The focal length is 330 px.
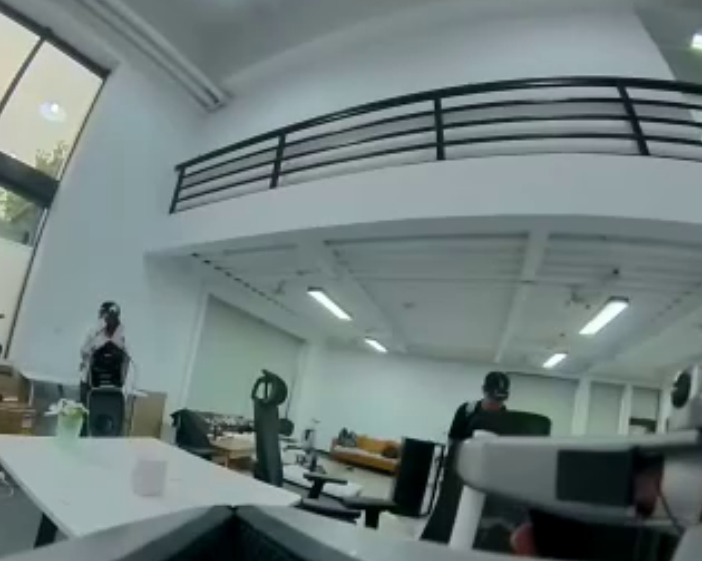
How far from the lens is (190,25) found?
337.2cm

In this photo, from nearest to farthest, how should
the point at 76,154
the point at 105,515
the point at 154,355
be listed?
the point at 105,515 < the point at 76,154 < the point at 154,355

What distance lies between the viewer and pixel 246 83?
4.047m

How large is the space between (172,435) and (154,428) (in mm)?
314

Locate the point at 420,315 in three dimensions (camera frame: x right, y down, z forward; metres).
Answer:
(0.991, 0.478, 5.034)

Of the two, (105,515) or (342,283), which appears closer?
(105,515)

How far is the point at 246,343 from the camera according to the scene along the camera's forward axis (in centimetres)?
509.6

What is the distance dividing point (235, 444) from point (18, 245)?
360.2 centimetres

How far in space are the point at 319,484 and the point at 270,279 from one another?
131.09 inches

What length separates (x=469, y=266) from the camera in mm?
3475

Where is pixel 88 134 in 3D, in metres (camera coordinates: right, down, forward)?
(-2.614, -1.717, 2.762)

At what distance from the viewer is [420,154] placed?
9.346 feet

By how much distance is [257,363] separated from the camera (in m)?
5.318

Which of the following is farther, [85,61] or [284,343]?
[284,343]

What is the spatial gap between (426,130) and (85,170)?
3.271m

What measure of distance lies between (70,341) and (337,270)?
2883mm

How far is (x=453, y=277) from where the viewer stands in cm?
375.0

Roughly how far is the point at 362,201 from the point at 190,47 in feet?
10.465

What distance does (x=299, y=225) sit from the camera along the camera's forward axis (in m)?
2.738

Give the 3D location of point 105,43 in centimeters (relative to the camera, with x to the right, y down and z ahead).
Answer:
(-244.6, -288.0, 280.7)

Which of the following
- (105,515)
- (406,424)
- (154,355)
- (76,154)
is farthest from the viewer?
(406,424)

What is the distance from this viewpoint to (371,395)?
6107mm

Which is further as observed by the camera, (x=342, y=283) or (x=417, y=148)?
(x=342, y=283)
